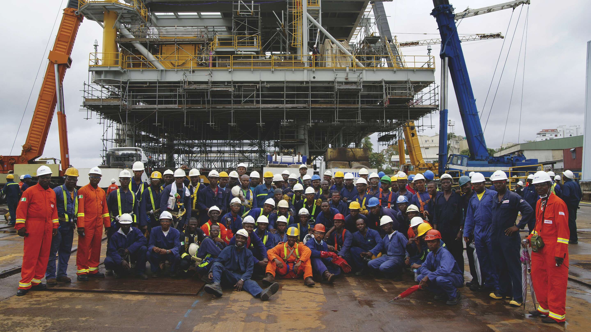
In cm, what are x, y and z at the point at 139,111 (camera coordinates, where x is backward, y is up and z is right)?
(-2438, 362, -1031)

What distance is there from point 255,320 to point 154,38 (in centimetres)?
2569

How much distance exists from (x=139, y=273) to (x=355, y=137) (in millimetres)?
28310

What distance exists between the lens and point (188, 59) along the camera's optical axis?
25.5 m

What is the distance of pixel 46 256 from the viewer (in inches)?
229

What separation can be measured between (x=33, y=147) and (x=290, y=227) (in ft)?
67.1

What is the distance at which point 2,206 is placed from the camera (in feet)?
72.9

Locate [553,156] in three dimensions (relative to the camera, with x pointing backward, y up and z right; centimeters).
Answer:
(-5212, 129, 3646)

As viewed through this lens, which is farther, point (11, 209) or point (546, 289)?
point (11, 209)

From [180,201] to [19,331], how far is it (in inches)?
144

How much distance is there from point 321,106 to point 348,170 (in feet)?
33.2

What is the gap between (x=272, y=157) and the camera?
58.9 ft

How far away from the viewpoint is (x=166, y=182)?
27.2ft

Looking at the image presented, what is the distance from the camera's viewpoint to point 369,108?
25.0 m

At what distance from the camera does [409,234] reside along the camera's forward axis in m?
6.84

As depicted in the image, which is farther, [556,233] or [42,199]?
[42,199]

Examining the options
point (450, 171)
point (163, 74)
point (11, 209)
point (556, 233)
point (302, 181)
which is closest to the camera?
point (556, 233)

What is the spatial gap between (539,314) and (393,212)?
10.1ft

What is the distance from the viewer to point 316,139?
1224 inches

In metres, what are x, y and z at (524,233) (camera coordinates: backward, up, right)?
(-11.62, -2.13, 7.21)

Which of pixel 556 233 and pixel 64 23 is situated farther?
pixel 64 23

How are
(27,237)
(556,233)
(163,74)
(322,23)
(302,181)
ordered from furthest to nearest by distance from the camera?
(322,23) → (163,74) → (302,181) → (27,237) → (556,233)

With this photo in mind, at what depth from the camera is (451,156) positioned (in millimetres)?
21219
